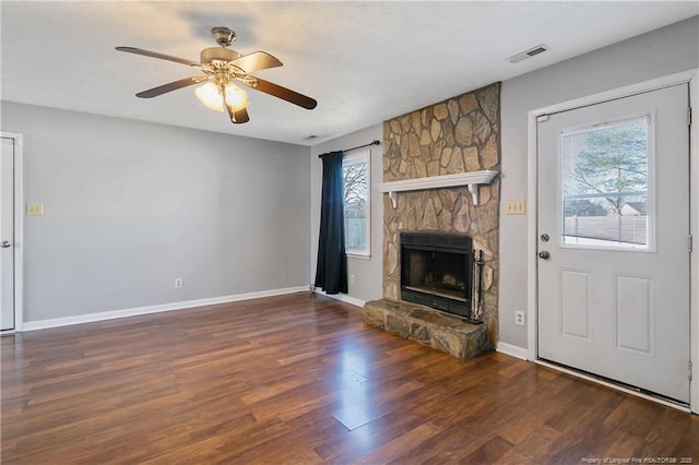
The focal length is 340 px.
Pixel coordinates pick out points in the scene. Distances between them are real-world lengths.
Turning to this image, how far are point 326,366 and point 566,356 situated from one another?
76.6 inches

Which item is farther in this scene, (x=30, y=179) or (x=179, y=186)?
(x=179, y=186)

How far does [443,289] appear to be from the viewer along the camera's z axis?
3.87 metres

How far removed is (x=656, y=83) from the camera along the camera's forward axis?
2.27 meters

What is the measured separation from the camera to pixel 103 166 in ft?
13.7

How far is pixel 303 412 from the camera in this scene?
7.09 feet

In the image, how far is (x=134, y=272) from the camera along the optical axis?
14.4 feet

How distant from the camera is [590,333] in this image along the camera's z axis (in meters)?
2.62

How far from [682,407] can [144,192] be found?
5.51 m

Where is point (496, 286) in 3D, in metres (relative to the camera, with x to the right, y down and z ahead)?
(1.38, 0.51, 3.22)

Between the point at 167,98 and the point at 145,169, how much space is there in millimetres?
1279

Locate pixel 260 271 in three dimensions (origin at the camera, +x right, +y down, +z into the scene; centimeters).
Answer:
(-141, 61, 542)

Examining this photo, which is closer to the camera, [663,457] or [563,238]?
[663,457]

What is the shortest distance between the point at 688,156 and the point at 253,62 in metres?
2.75

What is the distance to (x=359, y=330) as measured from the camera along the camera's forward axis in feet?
12.5

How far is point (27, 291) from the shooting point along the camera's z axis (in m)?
3.80

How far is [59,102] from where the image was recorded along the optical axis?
12.1ft

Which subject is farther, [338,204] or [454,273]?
[338,204]

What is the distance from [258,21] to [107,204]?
131 inches

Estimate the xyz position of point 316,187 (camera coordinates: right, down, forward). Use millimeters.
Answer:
(-565, -769, 5824)

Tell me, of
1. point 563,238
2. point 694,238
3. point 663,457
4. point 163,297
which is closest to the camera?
point 663,457

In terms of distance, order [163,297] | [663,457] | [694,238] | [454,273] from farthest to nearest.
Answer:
1. [163,297]
2. [454,273]
3. [694,238]
4. [663,457]

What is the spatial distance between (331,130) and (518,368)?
3.68 metres
